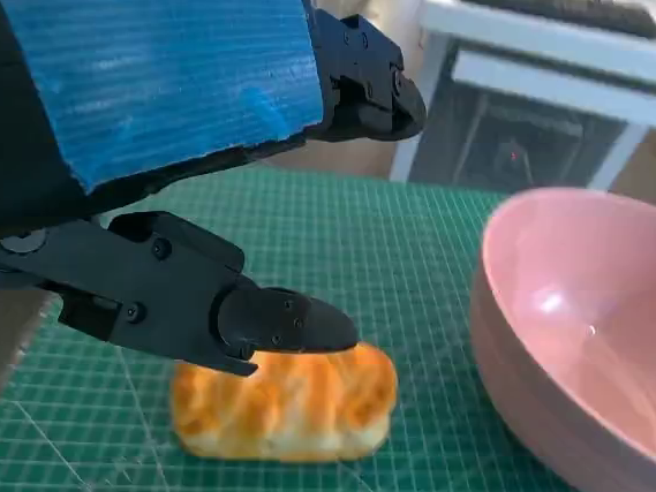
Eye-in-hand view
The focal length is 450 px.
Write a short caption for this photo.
Robot gripper above a bread roll
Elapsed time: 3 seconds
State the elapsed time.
3 seconds
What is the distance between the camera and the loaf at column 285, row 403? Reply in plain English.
Relative to the camera, the loaf at column 285, row 403 sits at a depth of 21.8 cm.
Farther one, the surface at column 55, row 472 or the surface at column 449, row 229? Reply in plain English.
Between the surface at column 449, row 229 and the surface at column 55, row 472, the one that lies farther from the camera is the surface at column 449, row 229.
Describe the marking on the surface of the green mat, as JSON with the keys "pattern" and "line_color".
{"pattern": "grid", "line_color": "white"}
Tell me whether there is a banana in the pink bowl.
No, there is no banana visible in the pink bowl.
